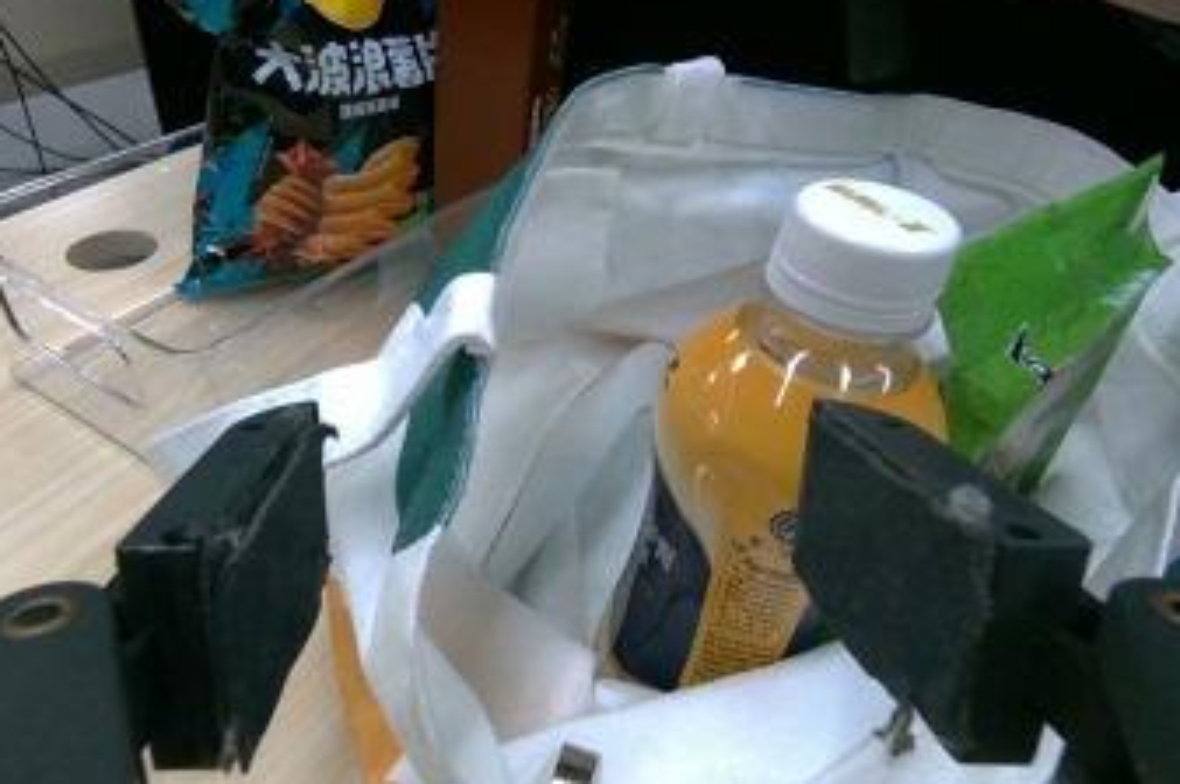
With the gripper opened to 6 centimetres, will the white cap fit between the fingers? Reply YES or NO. YES
